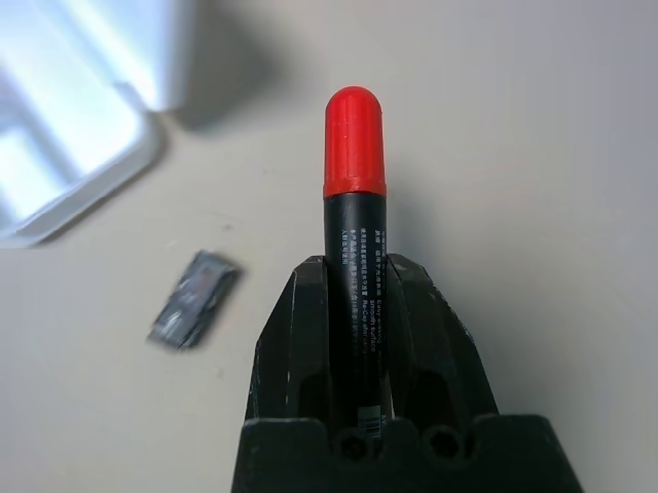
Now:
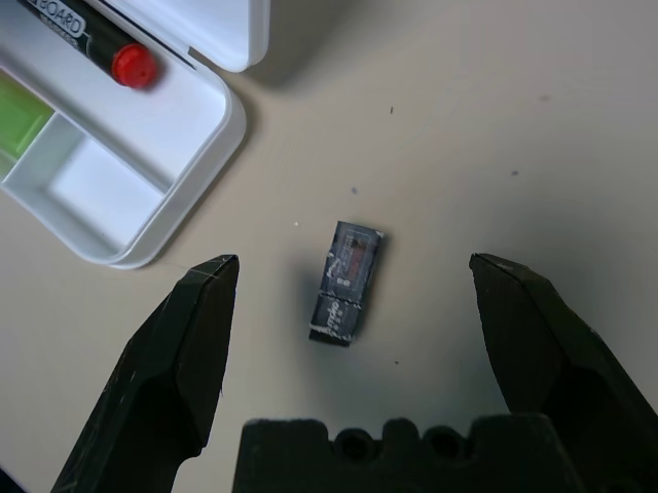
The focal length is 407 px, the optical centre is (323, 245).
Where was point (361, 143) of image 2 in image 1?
[241, 191]
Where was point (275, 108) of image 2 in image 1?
[184, 144]
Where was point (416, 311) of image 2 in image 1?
[244, 335]
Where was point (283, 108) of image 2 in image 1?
[189, 147]
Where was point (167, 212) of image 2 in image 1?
[64, 204]
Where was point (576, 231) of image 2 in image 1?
hidden
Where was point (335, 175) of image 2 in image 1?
[213, 211]
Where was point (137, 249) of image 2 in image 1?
[29, 228]
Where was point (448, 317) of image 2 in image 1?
hidden
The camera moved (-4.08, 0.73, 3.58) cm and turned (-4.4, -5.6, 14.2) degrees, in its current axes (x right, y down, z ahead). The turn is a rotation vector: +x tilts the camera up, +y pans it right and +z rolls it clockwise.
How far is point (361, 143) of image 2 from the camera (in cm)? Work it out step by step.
Same point in image 1: (241, 191)
Lens distortion: small
Without the rotation = (241, 191) rotated by (4.4, 5.6, -14.2) degrees = (266, 177)
Shift in x = 266 − 361 = -95 px
Pixels from centre = 266 − 323 = -57 px
Depth = (focal length × move right − pixels from centre × move ahead) ÷ shift = (407 × (-4.08) − (-57) × 3.58) ÷ (-95) = (-1660.56 − (-204.06)) ÷ (-95) = -1456.5 ÷ (-95) = 15.3 cm
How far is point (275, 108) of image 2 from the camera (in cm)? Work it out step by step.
Same point in image 1: (184, 144)
Lens distortion: small
Without the rotation = (184, 144) rotated by (4.4, 5.6, -14.2) degrees = (201, 146)
Shift in x = 201 − 275 = -74 px
Pixels from centre = 201 − 323 = -122 px
Depth = (focal length × move right − pixels from centre × move ahead) ÷ shift = (407 × (-4.08) − (-122) × 3.58) ÷ (-74) = (-1660.56 − (-436.76)) ÷ (-74) = -1223.8 ÷ (-74) = 16.5 cm
